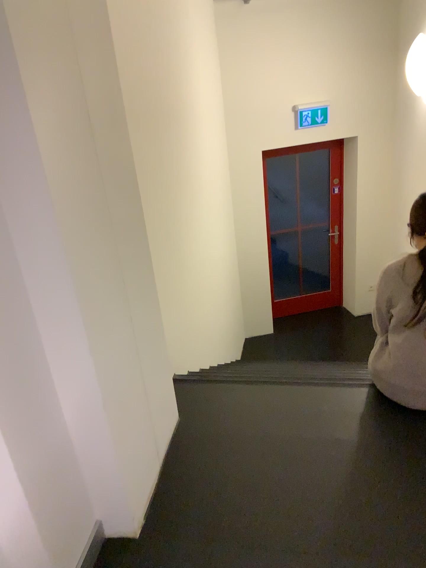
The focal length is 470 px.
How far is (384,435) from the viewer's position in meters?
1.83

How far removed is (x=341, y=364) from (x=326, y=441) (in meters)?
0.58

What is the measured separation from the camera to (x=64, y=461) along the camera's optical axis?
4.34 ft

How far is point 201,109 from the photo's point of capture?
357 centimetres

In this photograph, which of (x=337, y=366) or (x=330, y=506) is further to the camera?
(x=337, y=366)

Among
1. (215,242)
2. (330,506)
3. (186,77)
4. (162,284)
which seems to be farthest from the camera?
(215,242)

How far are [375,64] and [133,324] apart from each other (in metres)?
4.10

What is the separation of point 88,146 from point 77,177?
5.2 inches

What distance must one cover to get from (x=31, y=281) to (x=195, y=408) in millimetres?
1133

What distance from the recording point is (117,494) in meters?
1.47

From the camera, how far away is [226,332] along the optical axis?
4184 millimetres

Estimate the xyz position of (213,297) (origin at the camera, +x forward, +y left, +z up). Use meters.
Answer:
(3.83, -0.01, -0.16)

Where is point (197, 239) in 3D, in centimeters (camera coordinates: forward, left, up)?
(330, 10, 27)

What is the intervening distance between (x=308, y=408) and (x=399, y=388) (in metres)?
0.39

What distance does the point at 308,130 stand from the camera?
4699 millimetres

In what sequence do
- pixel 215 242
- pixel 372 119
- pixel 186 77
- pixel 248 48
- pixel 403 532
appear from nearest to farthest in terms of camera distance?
pixel 403 532, pixel 186 77, pixel 215 242, pixel 248 48, pixel 372 119

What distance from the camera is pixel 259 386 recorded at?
2.21 metres

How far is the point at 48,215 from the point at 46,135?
0.18 m

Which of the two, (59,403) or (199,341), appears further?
(199,341)

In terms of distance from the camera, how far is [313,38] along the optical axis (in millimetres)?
4395

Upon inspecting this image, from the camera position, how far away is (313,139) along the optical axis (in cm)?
477

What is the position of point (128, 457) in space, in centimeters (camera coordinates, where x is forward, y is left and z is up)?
(147, 26, -56)

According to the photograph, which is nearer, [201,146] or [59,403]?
[59,403]
